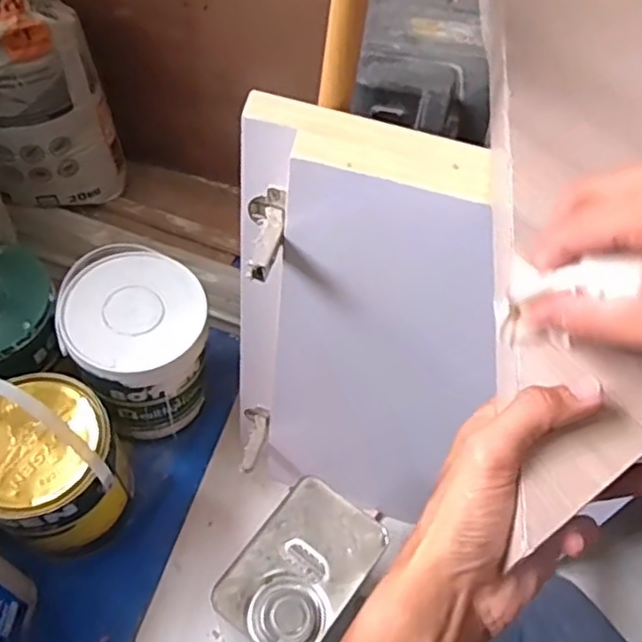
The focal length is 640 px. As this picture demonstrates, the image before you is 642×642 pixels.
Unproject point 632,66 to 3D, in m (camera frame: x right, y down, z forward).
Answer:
(0.221, -0.180, 0.466)

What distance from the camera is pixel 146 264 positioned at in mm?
793

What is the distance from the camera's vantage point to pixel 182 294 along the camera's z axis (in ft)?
2.57

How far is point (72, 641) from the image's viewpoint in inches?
28.41

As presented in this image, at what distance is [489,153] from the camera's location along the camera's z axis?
0.46 meters

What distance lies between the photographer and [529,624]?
56.7 cm

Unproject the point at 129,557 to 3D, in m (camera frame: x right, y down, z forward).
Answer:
(-0.240, 0.296, 0.792)

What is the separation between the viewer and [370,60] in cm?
52.4

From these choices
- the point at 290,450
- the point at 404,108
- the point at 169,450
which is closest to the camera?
the point at 404,108

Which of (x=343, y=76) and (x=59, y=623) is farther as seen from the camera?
(x=59, y=623)

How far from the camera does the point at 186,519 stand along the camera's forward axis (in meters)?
0.83

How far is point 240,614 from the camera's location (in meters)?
0.56

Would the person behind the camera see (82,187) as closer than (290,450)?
No

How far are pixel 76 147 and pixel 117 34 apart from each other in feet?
0.61

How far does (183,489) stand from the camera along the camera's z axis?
84.7 cm

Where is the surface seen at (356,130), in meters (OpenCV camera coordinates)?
(0.025, -0.138, 0.469)

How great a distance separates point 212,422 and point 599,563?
548 mm

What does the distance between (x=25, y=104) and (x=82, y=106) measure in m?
0.08

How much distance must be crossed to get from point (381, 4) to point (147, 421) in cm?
55.7

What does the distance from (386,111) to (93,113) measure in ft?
2.07

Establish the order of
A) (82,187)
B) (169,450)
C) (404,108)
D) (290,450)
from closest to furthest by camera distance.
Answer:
(404,108), (290,450), (169,450), (82,187)

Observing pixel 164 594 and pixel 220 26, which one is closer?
pixel 164 594

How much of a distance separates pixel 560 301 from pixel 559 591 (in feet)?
1.34
